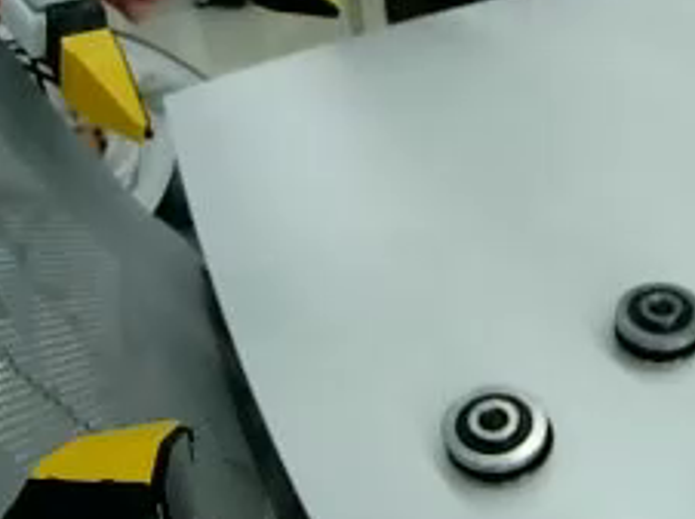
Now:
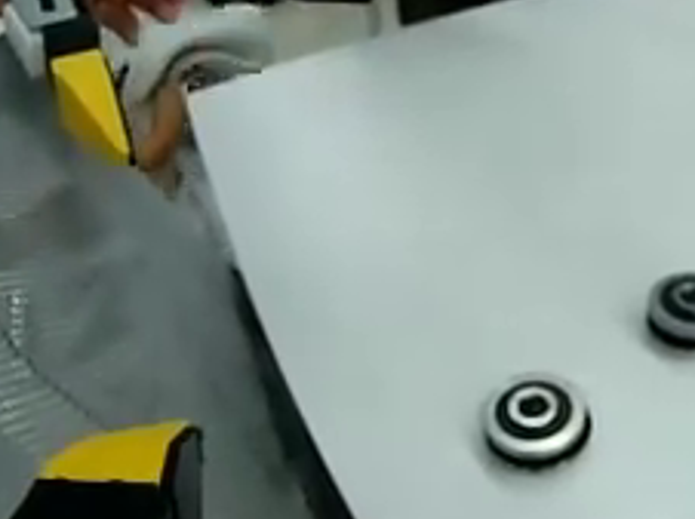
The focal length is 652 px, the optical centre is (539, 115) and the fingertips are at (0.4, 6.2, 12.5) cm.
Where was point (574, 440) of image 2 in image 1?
[535, 454]
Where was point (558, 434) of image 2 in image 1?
[518, 448]
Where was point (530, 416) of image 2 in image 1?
[490, 429]
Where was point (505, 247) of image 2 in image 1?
[476, 252]
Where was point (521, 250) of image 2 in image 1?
[491, 255]
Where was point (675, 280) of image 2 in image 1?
[643, 291]
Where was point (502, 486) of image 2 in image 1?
[464, 499]
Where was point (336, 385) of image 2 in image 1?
[304, 389]
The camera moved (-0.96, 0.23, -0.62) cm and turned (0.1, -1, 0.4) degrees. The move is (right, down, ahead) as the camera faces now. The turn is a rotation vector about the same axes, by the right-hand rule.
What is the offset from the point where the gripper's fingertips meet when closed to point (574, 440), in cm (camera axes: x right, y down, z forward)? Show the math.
Same point in image 1: (535, 454)
Lens distortion: too large to triangulate
Estimated depth ≈ 23.0 cm
Right of the camera ≈ 1.4 cm
Down from the camera ≈ 12.6 cm
From the fingertips = (right, down, depth) − fingertips = (1.4, 12.6, 23.0) − (0.4, 6.2, 12.5) = (1.0, 6.4, 10.5) cm
Between the fingers? no
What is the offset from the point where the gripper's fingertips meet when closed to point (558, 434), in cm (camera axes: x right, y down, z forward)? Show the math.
Same point in image 1: (518, 448)
Lens distortion: too large to triangulate
Estimated depth ≈ 22.9 cm
Right of the camera ≈ 0.7 cm
Down from the camera ≈ 12.3 cm
From the fingertips = (right, down, depth) − fingertips = (0.7, 12.3, 22.9) − (0.4, 6.2, 12.5) = (0.3, 6.1, 10.4) cm
Between the fingers? no
